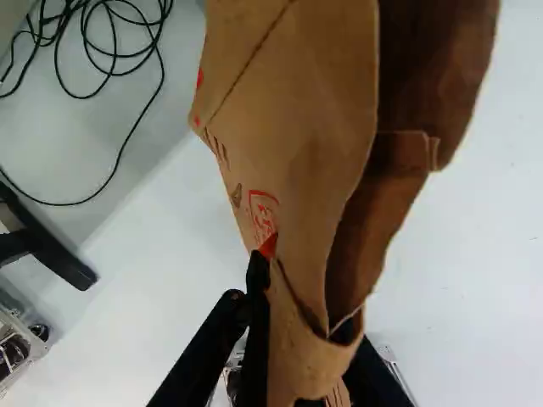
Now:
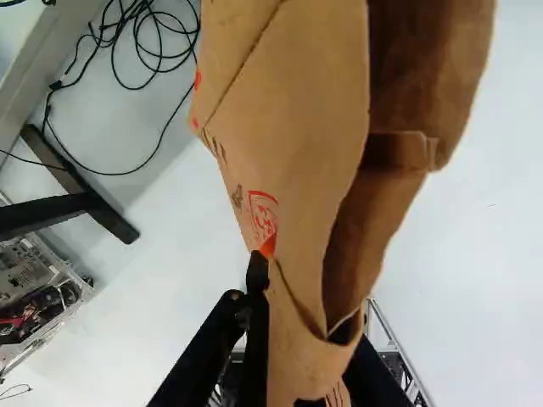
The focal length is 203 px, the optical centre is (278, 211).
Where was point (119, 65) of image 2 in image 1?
[64, 68]
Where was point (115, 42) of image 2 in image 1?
[59, 40]
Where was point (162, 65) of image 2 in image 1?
[117, 67]
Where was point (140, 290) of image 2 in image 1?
[103, 342]
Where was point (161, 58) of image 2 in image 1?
[116, 57]
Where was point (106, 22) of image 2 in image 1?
[47, 14]
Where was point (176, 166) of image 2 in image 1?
[139, 194]
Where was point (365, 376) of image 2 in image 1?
on the gripper
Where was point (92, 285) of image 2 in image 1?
[46, 336]
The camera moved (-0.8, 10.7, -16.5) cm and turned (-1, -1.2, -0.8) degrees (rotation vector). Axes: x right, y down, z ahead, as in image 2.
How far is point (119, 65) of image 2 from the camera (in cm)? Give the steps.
Same point in image 1: (64, 68)
Lens distortion: too large to triangulate
Depth by eye ≈ 69.6 cm
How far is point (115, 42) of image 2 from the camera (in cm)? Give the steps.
Same point in image 1: (59, 40)
Lens distortion: too large to triangulate
Depth by eye ≈ 67.8 cm
